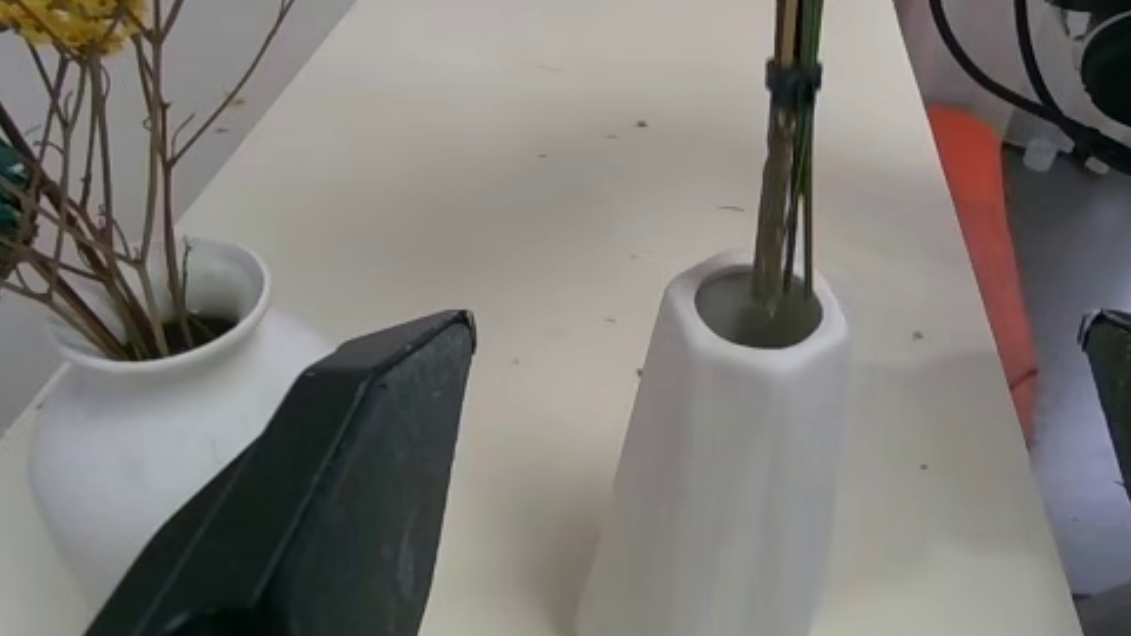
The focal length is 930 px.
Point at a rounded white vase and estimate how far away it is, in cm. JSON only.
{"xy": [712, 562], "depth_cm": 22.4}
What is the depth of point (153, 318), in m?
0.212
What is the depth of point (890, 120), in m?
0.582
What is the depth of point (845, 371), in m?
0.213
